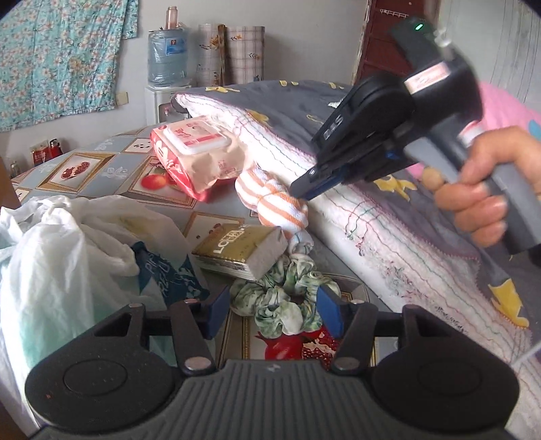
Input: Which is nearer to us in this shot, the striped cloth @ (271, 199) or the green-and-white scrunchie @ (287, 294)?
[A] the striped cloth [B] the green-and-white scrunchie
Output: B
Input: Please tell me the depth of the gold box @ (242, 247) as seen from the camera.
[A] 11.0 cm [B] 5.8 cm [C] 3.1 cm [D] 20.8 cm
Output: D
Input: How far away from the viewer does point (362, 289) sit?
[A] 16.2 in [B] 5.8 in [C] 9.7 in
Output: C
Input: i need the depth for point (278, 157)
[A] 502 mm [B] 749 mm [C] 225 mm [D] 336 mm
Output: D
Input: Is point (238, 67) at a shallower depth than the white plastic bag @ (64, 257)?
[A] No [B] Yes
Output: A
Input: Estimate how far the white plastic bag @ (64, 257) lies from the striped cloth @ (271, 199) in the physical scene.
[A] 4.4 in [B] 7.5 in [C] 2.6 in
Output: B
